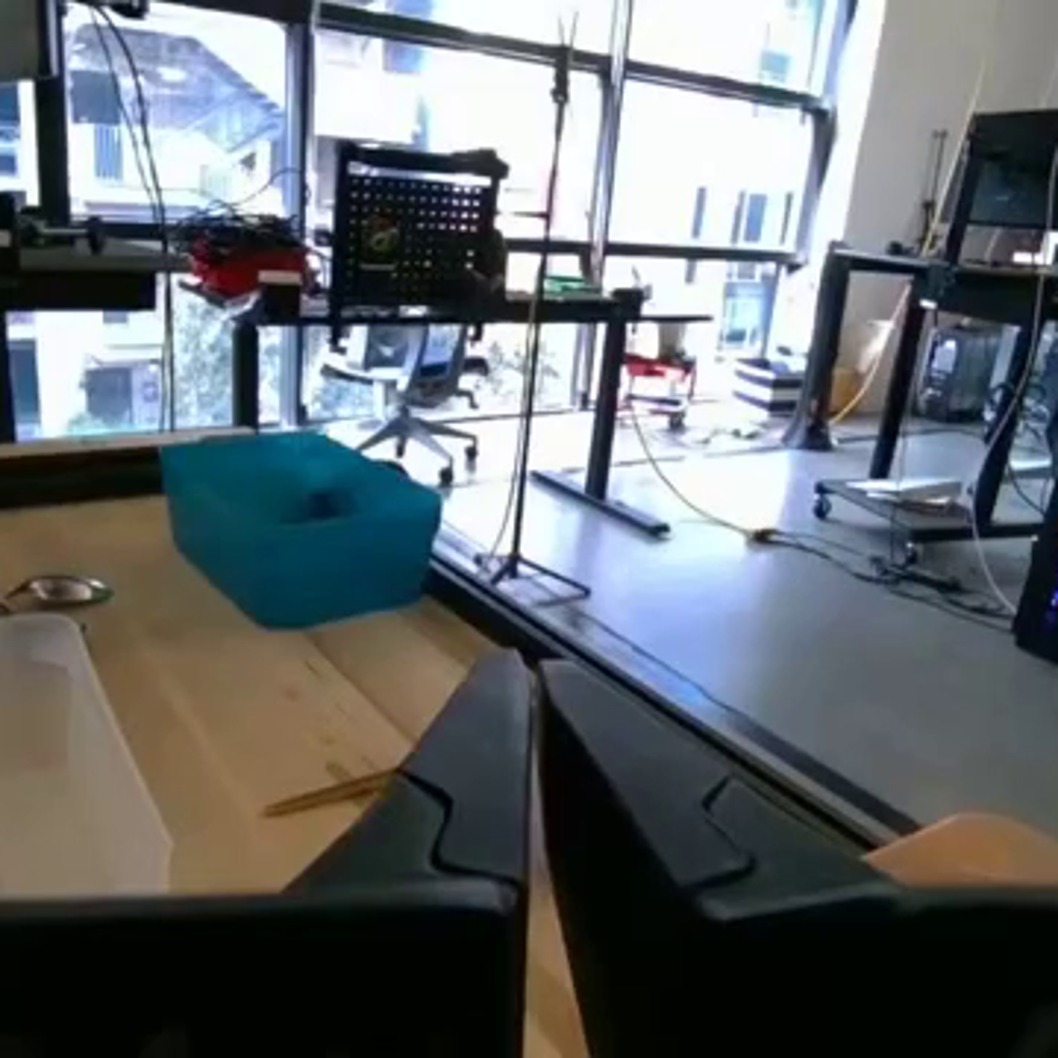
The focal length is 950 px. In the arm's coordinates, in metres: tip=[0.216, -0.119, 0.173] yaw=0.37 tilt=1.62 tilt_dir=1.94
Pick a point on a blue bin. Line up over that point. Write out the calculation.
Blue bin: pixel (342, 553)
Going straight down, the gripper lands: below the image
Gap right in the image: about -0.068 m
Gap up in the image: about 0.421 m
Image right, in the arm's axes = (cos(yaw), sin(yaw)) = (cos(0.37), sin(0.37)) = (0.932, 0.362)
Image up, in the arm's axes = (-sin(yaw), cos(yaw)) = (-0.362, 0.932)
Move = gap right * image right + gap up * image up = -0.068 * (0.932, 0.362) + 0.421 * (-0.362, 0.932) = (-0.216, 0.368) m
New position = tip + move = (0.216, -0.119) + (-0.216, 0.368) = (0.000, 0.249) m
Distance to move = sqrt((-0.216)^2 + 0.368^2) = 0.427 m
Already lined up (within 0.02 m)? 0.427 >= 0.02, so no
